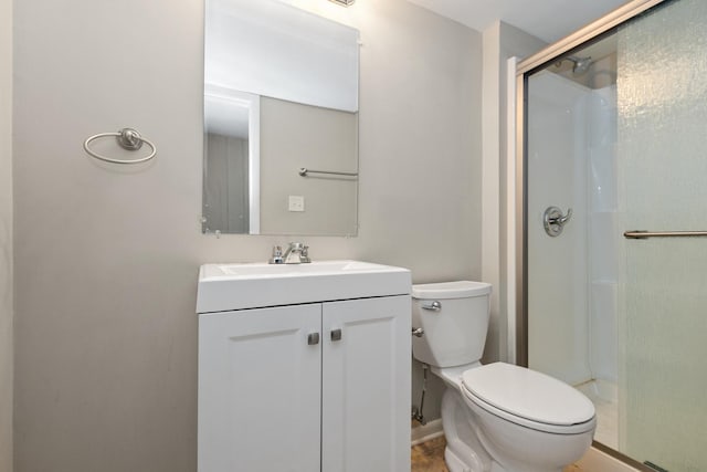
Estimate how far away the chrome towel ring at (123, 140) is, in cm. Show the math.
Edges: (86, 152), (152, 142)
True size: about 21.7 cm
Size in pixels = sqrt((152 - 86)^2 + (152 - 142)^2) = 67 px
Focal length: about 310 px
Depth = focal length * true size / size in pixels = 310 * 21.7 / 67 = 100.4 cm
